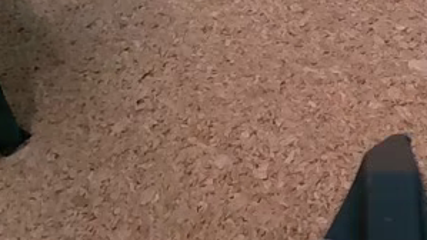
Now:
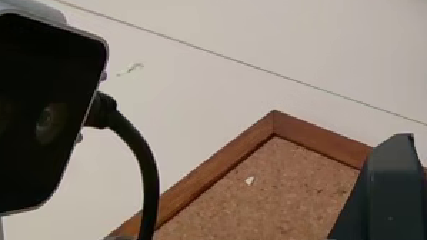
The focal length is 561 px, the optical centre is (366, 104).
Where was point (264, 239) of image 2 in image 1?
out of view
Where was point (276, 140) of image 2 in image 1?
out of view
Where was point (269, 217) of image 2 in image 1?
out of view
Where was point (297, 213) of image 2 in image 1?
out of view
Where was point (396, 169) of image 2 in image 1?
on the gripper
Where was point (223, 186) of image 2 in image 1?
out of view
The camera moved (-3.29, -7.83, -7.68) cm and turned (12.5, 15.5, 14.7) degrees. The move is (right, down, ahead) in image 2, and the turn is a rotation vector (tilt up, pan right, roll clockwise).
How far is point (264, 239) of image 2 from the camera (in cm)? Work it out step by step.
Match in image 1: out of view, so can't triangulate
Depth by eye ≈ 27.4 cm
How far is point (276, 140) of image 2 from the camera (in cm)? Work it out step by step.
Match in image 1: out of view, so can't triangulate
Depth by eye ≈ 34.0 cm
